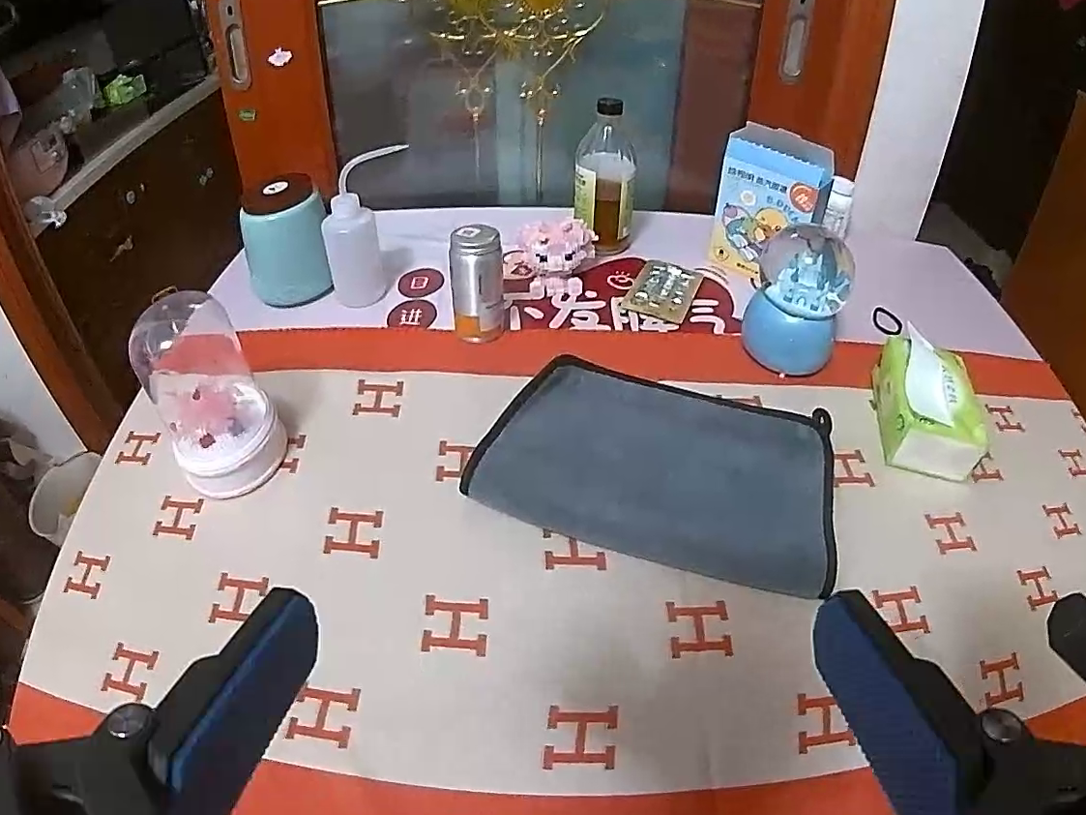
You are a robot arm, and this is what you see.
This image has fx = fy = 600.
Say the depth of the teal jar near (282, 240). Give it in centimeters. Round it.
Looks like 59 cm.
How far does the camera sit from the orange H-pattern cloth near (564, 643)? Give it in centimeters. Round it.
That's 39 cm.
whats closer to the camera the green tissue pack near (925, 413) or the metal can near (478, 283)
The green tissue pack, by the look of it.
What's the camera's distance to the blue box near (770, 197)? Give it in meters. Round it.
That's 0.63 m.
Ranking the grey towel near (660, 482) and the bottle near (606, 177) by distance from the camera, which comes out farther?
The bottle lies farther out.
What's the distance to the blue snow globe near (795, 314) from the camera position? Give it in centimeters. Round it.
Somewhere near 54 cm.
